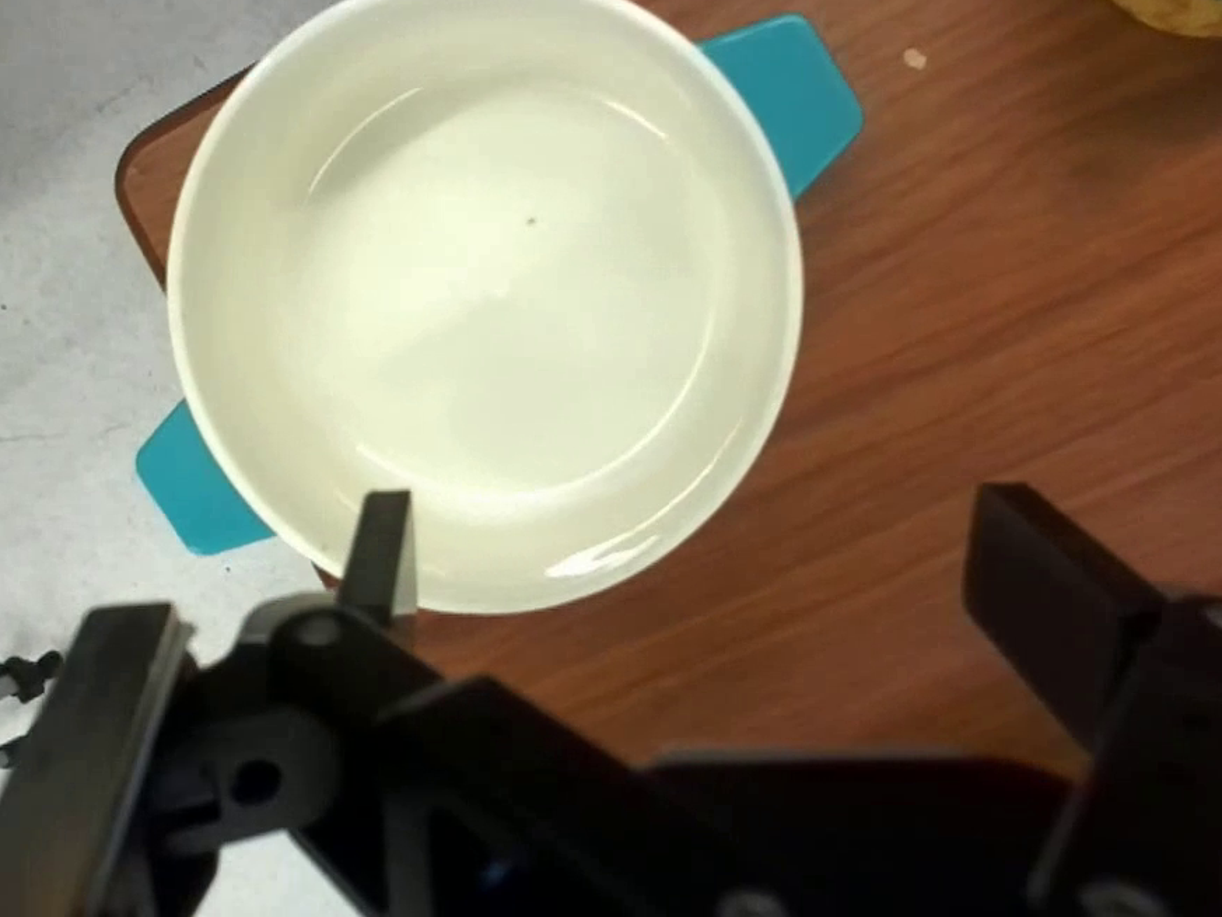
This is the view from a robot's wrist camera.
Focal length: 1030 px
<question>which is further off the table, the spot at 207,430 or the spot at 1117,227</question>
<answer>spot at 207,430</answer>
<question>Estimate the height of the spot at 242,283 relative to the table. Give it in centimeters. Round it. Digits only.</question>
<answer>4</answer>
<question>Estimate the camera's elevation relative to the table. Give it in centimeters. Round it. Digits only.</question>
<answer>27</answer>
